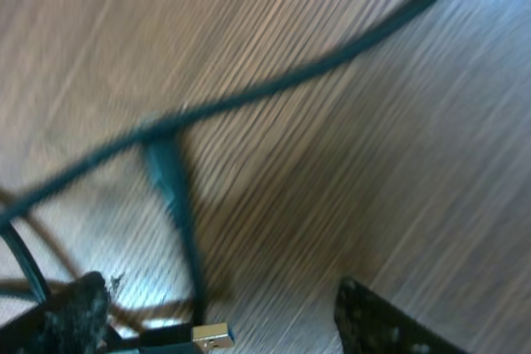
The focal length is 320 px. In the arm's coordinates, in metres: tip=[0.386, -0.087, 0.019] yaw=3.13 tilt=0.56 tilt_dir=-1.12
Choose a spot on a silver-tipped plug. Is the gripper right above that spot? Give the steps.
Silver-tipped plug: at (215, 336)
Spot straight below the gripper: (242, 268)
Offset right in the image: about -0.007 m
Offset up in the image: about -0.023 m
Image right, in the arm's axes = (cos(yaw), sin(yaw)) = (cos(3.13), sin(3.13)) = (-1.000, 0.012)
Image up, in the arm's axes = (-sin(yaw), cos(yaw)) = (-0.012, -1.000)
Move = offset right * image right + offset up * image up = -0.007 * (-1.000, 0.012) + (-0.023) * (-0.012, -1.000) = (0.007, 0.023) m
Target = tip + move = (0.386, -0.087) + (0.007, 0.023) = (0.393, -0.064) m
Length of the move = sqrt(0.007^2 + 0.023^2) = 0.024 m
Lined up (within 0.02 m)? 0.024 >= 0.02, so no
